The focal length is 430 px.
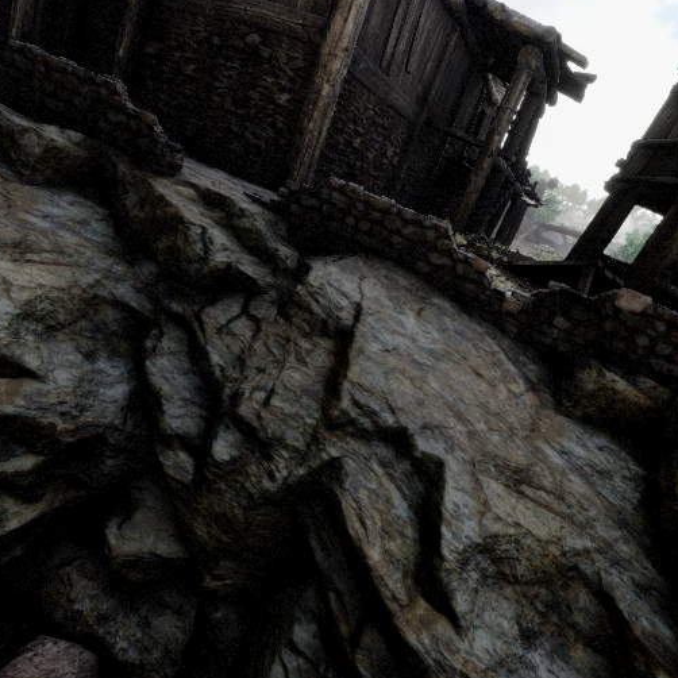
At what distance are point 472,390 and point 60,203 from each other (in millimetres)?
5436

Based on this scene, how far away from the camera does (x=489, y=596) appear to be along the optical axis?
3677mm

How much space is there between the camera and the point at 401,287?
18.3ft

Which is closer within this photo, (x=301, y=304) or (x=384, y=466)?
(x=384, y=466)

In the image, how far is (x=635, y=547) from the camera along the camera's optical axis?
13.6ft

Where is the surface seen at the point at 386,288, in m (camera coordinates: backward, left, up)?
(-5.48, -0.59, 0.63)

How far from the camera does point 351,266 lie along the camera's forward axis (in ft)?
18.4

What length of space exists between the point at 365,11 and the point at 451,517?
8.10m

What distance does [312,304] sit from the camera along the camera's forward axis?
17.3 feet

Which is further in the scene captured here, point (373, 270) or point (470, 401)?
point (373, 270)

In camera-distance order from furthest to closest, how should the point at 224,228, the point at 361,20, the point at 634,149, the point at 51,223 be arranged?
the point at 634,149 → the point at 361,20 → the point at 224,228 → the point at 51,223

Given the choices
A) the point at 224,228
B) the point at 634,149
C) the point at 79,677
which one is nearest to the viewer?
the point at 79,677

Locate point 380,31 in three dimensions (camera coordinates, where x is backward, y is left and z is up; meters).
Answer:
(-8.72, -0.78, 6.00)

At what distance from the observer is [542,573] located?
3.89 metres

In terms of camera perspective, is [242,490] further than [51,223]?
No

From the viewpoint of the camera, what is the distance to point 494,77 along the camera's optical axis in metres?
16.2

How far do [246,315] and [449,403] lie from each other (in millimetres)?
2617

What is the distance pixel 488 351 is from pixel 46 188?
5.76m

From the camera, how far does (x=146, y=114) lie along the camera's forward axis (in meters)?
5.67

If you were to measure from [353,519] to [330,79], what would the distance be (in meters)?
7.17

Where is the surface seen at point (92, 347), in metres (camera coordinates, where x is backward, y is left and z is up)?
(-4.86, 2.87, -0.11)

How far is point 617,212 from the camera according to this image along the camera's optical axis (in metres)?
11.6

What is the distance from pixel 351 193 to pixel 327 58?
10.8ft
